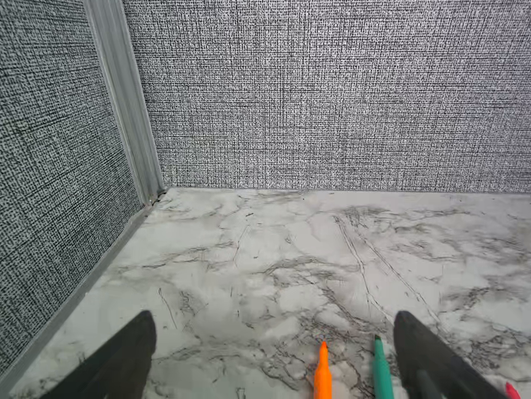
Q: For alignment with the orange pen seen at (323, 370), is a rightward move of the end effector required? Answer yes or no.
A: Yes.
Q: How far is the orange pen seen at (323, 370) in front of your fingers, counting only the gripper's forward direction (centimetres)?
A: Approx. 6.3 centimetres.
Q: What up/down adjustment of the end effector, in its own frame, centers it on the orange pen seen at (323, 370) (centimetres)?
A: Down: 15.1 centimetres.
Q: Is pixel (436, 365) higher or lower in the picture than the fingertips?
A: Lower.
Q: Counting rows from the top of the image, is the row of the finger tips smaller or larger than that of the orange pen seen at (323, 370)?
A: Smaller.
